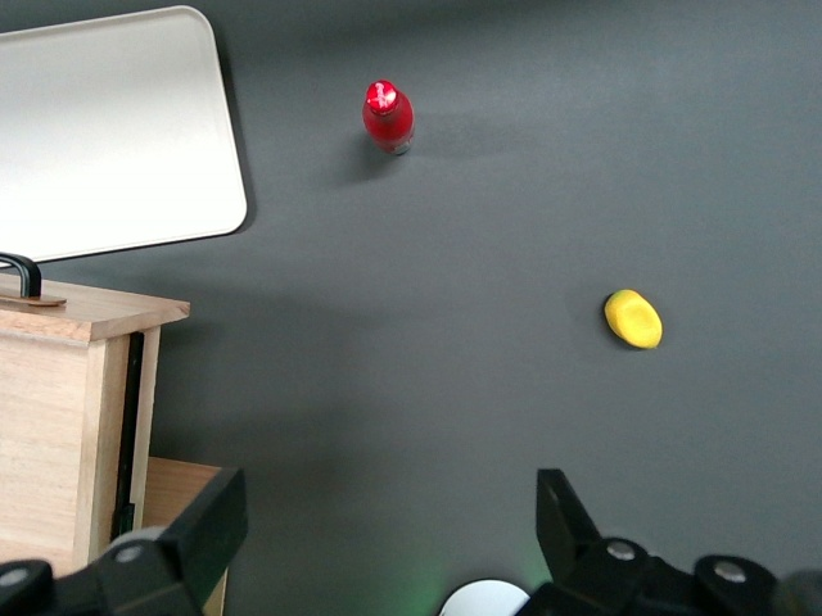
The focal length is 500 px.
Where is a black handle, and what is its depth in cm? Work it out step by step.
Location: (27, 268)
Edge pixels: (14, 254), (38, 296)
Span in pixels = sqrt((38 - 14)^2 + (296 - 254)^2) = 48 px
Real span: about 3.6 cm
Depth = focal length * real span / span in pixels = 500 * 3.6 / 48 = 37.5 cm
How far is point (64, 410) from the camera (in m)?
0.446
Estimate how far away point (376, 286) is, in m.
0.640
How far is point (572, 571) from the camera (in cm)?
9.2
